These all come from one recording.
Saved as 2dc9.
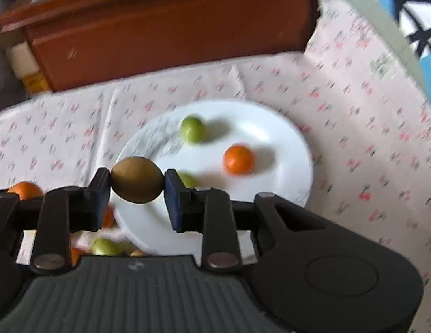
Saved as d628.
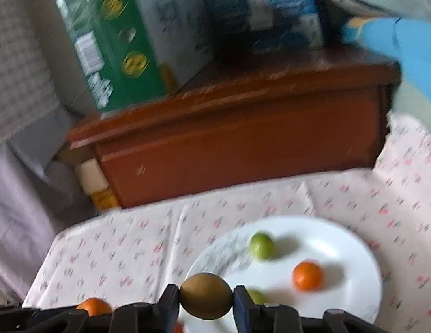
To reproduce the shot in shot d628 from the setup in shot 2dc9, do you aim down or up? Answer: Up.
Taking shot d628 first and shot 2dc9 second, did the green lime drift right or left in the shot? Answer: Left.
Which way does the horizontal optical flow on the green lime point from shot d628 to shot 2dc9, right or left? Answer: Left.
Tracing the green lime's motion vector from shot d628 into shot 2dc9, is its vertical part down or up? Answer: Up.
